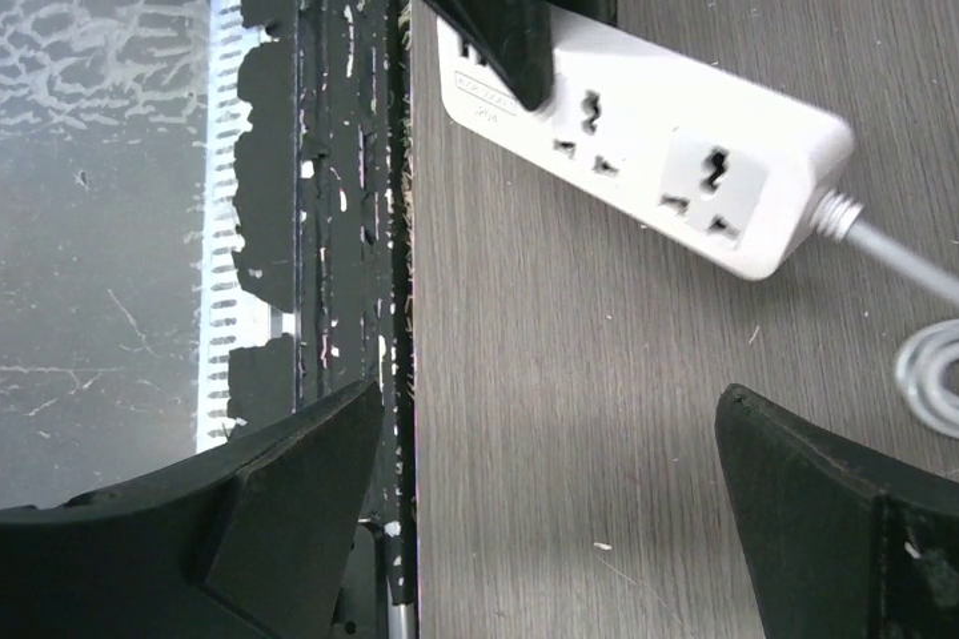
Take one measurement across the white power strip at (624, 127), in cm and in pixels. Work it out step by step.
Actual size ≈ 5.5 cm
Endpoints: (589, 192), (667, 49)
Apparent size = √((667 − 589)² + (192 − 49)²) = 163 px
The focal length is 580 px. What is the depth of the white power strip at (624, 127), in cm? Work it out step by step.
Depth = focal length × actual size / apparent size = 580 × 5.5 / 163 = 19.6 cm
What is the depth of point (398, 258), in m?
0.326
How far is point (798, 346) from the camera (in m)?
0.269
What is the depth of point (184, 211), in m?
0.356
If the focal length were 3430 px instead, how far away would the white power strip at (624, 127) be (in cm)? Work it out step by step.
Depth = focal length × actual size / apparent size = 3430 × 5.5 / 163 = 115.7 cm
